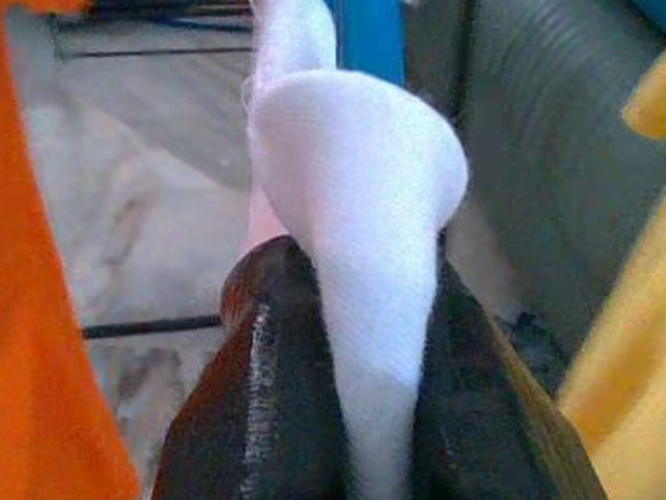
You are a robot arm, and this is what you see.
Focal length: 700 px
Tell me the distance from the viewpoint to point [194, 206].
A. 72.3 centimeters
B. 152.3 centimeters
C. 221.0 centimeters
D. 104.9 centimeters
D
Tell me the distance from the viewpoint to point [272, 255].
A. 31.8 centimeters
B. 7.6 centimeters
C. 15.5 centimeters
B
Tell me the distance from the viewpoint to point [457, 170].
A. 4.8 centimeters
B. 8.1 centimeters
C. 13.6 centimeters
B
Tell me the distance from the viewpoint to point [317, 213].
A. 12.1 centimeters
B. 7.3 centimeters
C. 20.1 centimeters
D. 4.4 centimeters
B
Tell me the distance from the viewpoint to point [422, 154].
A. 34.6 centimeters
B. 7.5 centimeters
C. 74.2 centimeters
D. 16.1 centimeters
B
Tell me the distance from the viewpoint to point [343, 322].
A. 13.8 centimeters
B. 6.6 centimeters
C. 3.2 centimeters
B
